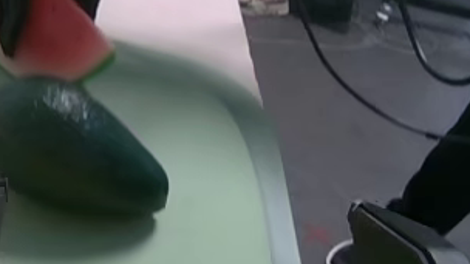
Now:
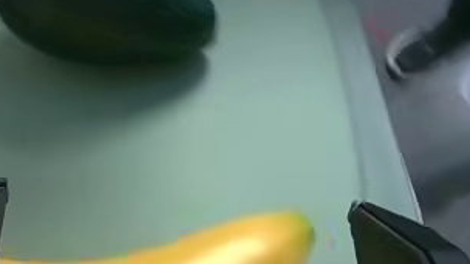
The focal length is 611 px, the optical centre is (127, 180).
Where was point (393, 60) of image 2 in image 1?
[329, 261]
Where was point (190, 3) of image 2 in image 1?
[148, 172]
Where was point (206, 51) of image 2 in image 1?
[156, 214]
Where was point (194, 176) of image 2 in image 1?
out of view
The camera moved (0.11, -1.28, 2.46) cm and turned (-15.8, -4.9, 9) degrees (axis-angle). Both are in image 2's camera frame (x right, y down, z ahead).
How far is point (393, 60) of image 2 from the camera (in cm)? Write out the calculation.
Same point in image 1: (329, 261)
Lens distortion: small
Corrected for the turn = (329, 261) rotated by (15.8, 4.9, -9) degrees = (388, 53)
Shift in y = 53 - 60 = -7 px, too small to triangulate
Depth: about 121.3 cm
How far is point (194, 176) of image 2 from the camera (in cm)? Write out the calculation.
Same point in image 1: out of view, so can't triangulate
Depth: about 22.9 cm
